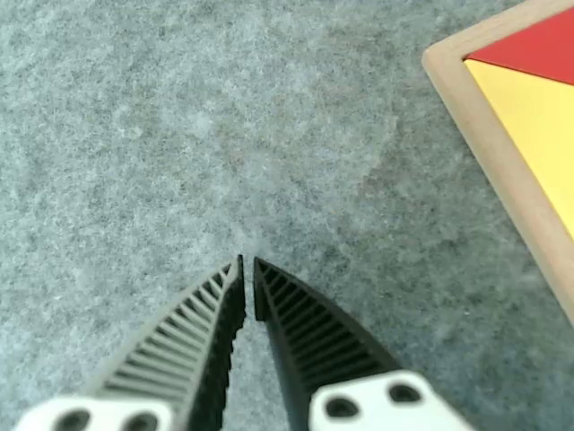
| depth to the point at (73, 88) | 17.1 centimetres. |
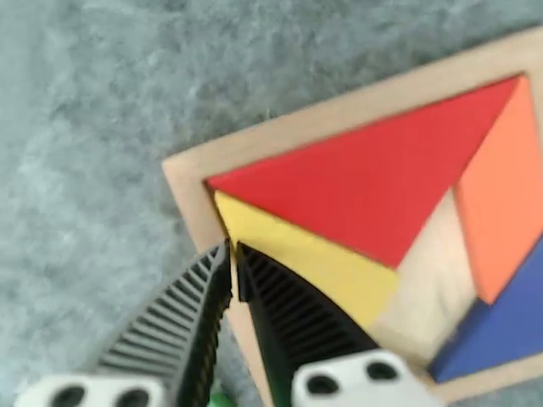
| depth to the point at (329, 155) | 11.5 centimetres. |
